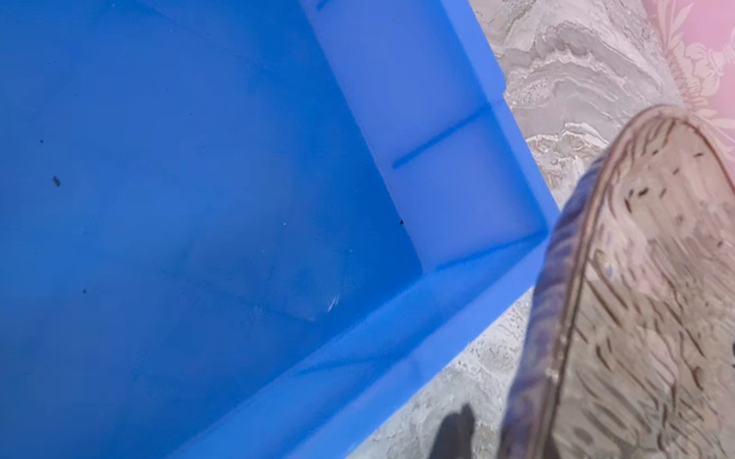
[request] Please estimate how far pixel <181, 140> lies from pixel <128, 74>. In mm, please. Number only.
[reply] 35
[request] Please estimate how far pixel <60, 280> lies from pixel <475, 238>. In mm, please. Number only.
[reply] 170
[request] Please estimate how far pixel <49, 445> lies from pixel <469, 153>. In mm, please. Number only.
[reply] 187
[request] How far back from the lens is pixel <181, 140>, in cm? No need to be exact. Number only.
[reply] 28
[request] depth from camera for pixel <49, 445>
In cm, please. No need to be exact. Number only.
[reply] 23
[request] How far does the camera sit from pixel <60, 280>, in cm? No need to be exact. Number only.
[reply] 24
